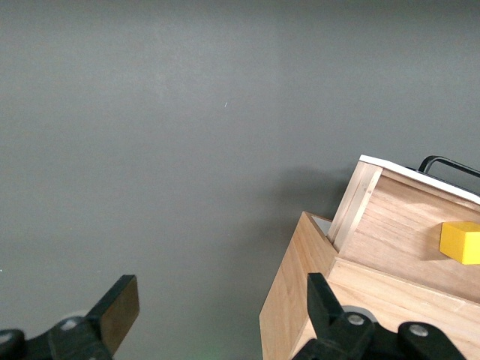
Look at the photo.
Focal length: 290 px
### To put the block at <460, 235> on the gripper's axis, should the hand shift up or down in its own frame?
Down.

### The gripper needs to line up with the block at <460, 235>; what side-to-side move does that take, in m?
Right 0.325 m.

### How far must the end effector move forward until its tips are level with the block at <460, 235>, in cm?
25.0 cm.

